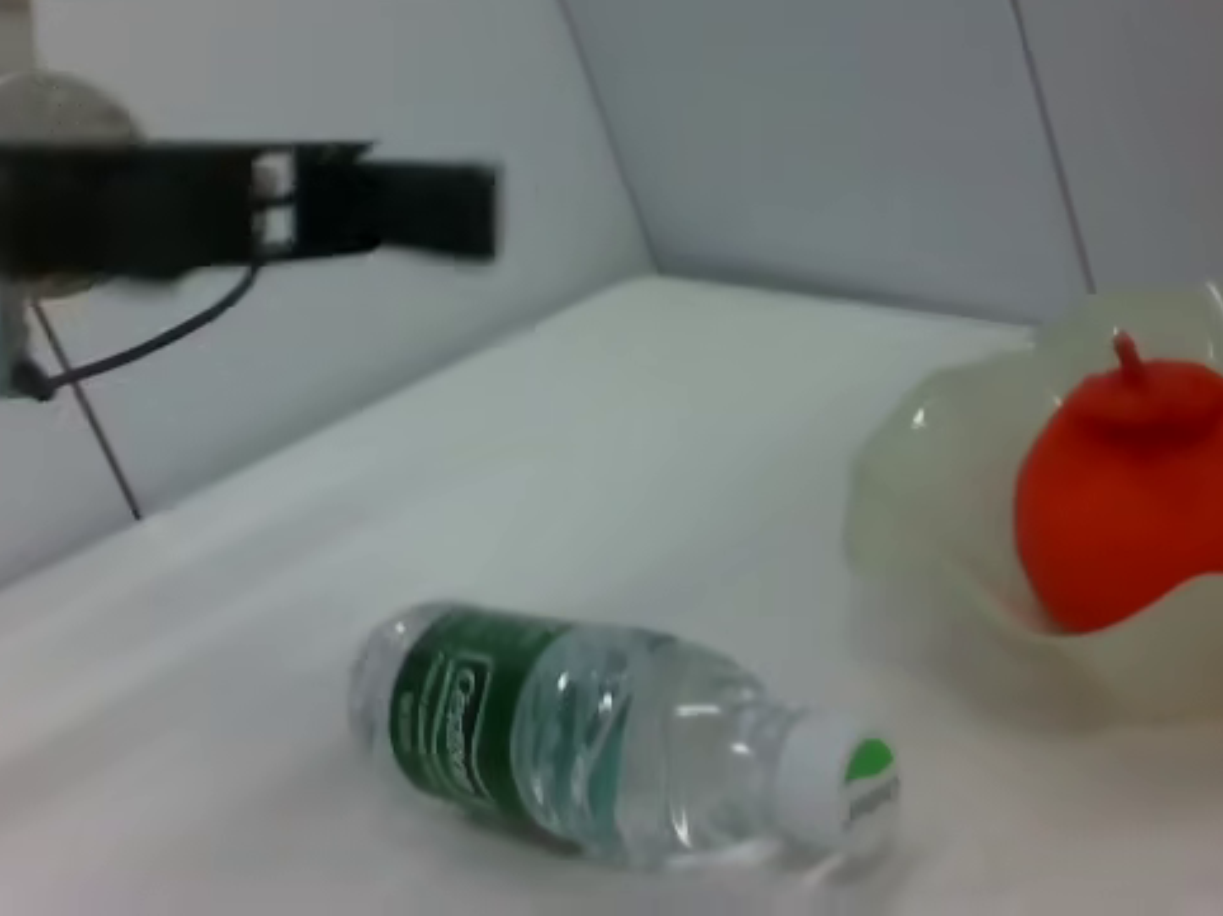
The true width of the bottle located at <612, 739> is 0.06 m.
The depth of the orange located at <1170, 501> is 0.42 m.
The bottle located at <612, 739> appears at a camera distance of 0.40 m.
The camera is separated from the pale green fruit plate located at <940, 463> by 0.51 m.
